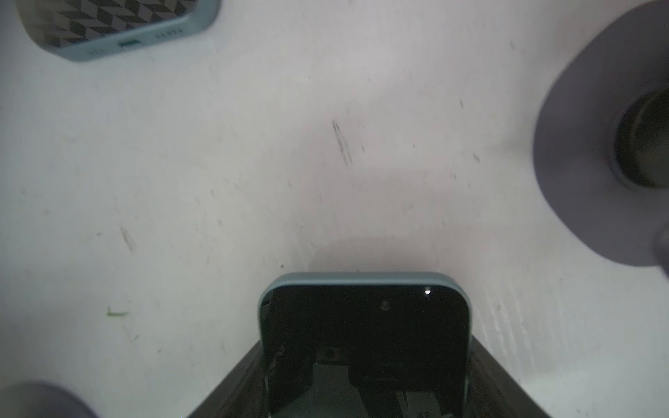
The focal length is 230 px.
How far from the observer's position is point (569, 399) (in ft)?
0.314

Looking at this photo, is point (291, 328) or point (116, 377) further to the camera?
point (116, 377)

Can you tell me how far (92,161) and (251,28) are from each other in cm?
8.2

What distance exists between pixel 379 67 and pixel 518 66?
0.050 meters

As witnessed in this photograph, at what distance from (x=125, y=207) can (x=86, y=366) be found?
0.230 ft

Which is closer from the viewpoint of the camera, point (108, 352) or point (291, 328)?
point (291, 328)

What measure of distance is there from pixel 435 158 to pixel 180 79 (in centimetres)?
10.3

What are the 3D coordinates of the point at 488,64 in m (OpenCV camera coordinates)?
(0.049, -0.053, 0.085)

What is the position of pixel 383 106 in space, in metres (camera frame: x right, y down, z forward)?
(0.011, -0.040, 0.088)

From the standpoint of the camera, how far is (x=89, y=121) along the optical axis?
0.094 m

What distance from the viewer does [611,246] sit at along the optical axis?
3.47 inches

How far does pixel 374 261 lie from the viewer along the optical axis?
0.094 meters

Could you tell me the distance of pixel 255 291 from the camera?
0.097 metres

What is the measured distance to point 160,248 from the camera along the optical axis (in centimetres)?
9.7

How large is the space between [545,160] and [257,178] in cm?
10.9

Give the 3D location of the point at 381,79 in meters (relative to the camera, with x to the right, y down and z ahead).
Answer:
(0.010, -0.049, 0.087)

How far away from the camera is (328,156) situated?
3.57 inches

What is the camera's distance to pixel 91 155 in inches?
3.75

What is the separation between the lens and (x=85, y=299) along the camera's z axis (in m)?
0.101

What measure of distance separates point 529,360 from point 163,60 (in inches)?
7.18
